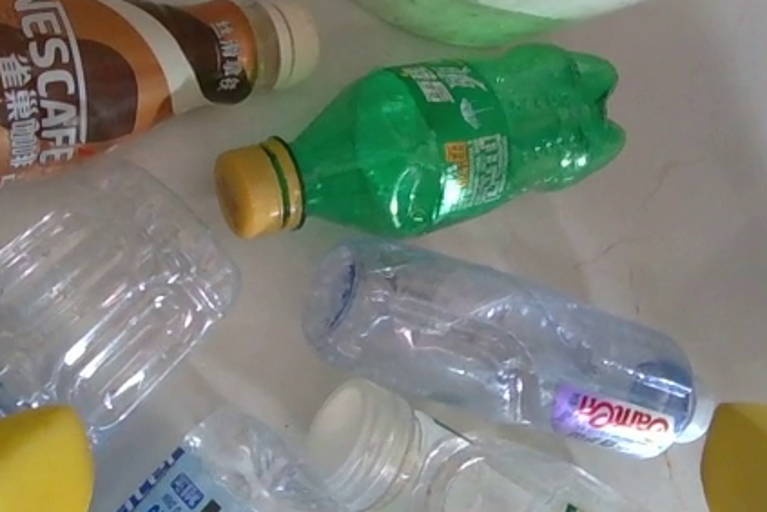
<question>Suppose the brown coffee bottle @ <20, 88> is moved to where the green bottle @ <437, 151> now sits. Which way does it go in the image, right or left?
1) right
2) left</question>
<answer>1) right</answer>
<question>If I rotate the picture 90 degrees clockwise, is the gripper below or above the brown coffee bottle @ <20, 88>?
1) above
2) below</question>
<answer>2) below</answer>
